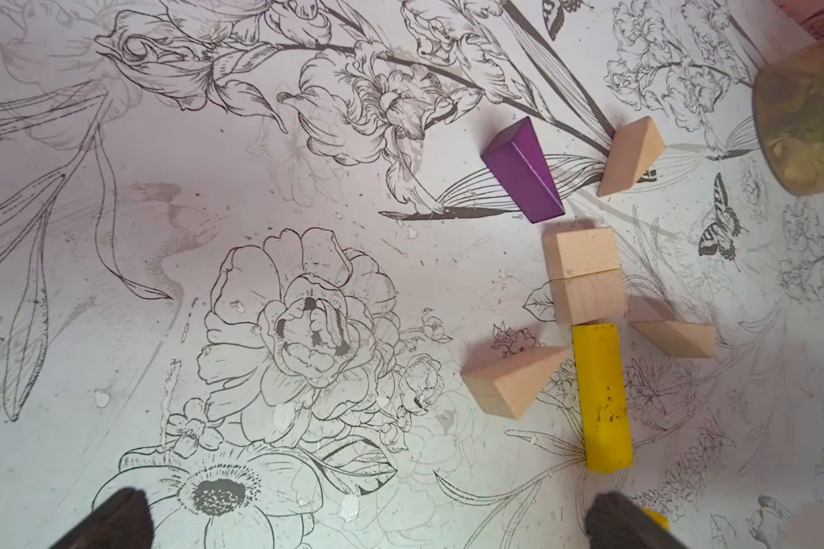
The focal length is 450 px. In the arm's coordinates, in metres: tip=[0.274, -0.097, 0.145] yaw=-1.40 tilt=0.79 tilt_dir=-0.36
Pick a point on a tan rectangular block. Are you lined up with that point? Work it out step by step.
Tan rectangular block: pixel (579, 252)
Going straight down, the gripper lands at: (240, 427)
Offset right in the picture ≈ 0.222 m
Offset up in the picture ≈ 0.097 m
Picture right, in the arm's axes = (cos(yaw), sin(yaw)) = (cos(-1.40), sin(-1.40)) = (0.170, -0.985)
Picture up, in the arm's axes = (-sin(yaw), cos(yaw)) = (0.985, 0.170)
Move = offset right · picture right + offset up · picture up = 0.222 · (0.170, -0.985) + 0.097 · (0.985, 0.170) = (0.133, -0.202) m
Target = tip + move = (0.274, -0.097) + (0.133, -0.202) = (0.407, -0.299) m
Length of the move = √(0.133² + (-0.202)²) = 0.242 m
Lined up (within 0.02 m)? 0.242 ≥ 0.02, so no
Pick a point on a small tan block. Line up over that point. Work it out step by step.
Small tan block: pixel (638, 145)
Going straight down, the gripper lands at: (240, 427)
Offset right in the picture ≈ 0.280 m
Offset up in the picture ≈ 0.177 m
Picture right, in the arm's axes = (cos(yaw), sin(yaw)) = (cos(-1.40), sin(-1.40)) = (0.170, -0.985)
Picture up, in the arm's axes = (-sin(yaw), cos(yaw)) = (0.985, 0.170)
Move = offset right · picture right + offset up · picture up = 0.280 · (0.170, -0.985) + 0.177 · (0.985, 0.170) = (0.222, -0.246) m
Target = tip + move = (0.274, -0.097) + (0.222, -0.246) = (0.496, -0.343) m
Length of the move = √(0.222² + (-0.246)²) = 0.331 m
Lined up before moving (within 0.02 m)? 0.331 ≥ 0.02, so no
